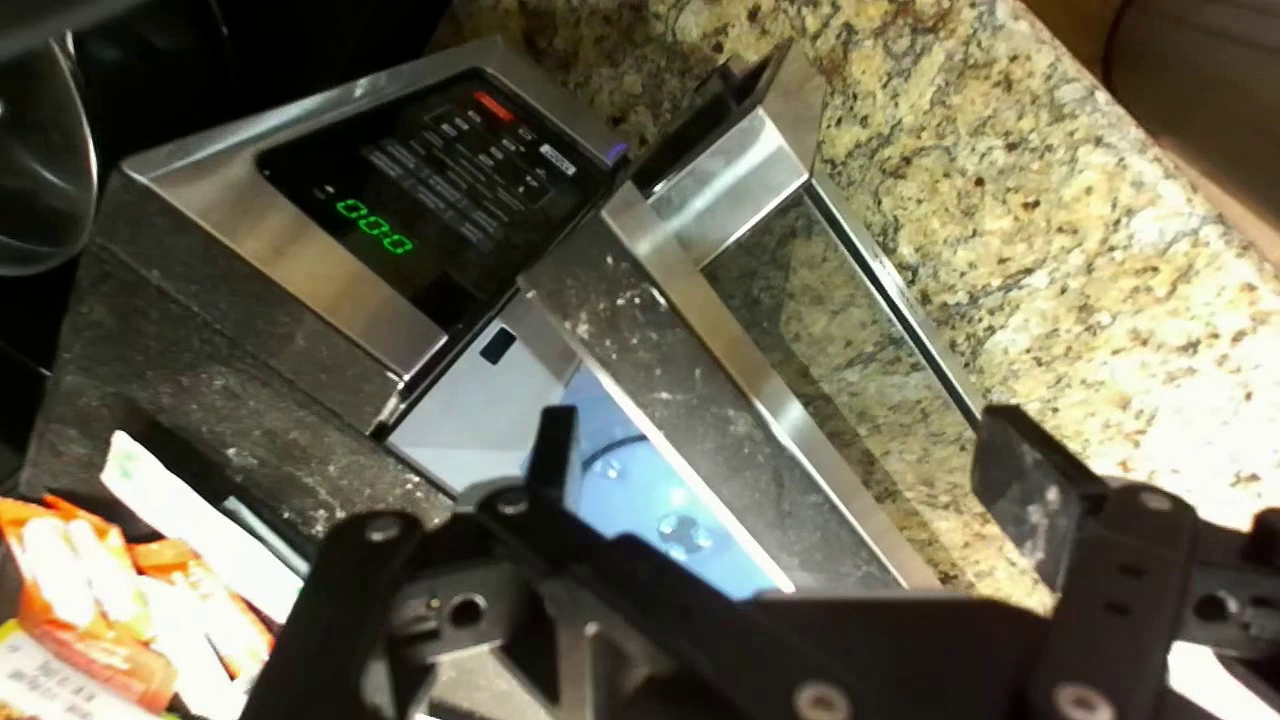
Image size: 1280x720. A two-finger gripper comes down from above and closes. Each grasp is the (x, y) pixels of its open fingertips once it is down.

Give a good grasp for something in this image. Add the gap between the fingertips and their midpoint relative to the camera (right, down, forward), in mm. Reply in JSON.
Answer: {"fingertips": [[909, 367], [964, 338]], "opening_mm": 39, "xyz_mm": [189, -6, 475]}

